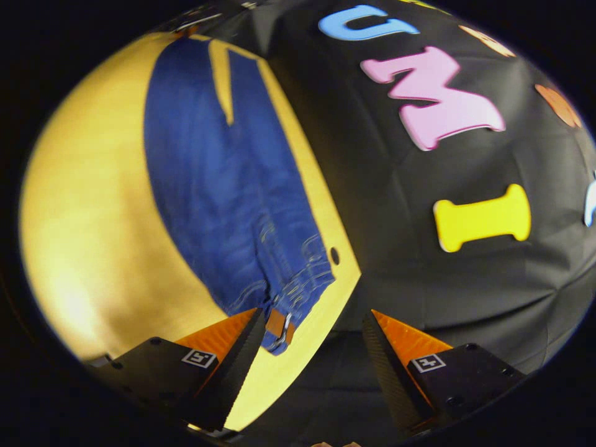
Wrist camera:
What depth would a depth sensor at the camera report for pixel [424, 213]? As far as I can tell, pixel [424, 213] is 16 inches from the camera.
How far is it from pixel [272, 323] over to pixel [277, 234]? In the real scene, pixel [272, 323] and pixel [277, 234] are separated by 6 inches, point to point.
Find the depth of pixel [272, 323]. The depth of pixel [272, 323] is 9 inches.
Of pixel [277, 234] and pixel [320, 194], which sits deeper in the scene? Between pixel [277, 234] and pixel [320, 194], the object deeper in the scene is pixel [320, 194].
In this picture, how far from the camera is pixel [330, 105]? Pixel [330, 105] sits 18 inches from the camera.
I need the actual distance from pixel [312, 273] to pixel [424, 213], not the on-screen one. From pixel [312, 273] to pixel [424, 213] it is 12 inches.
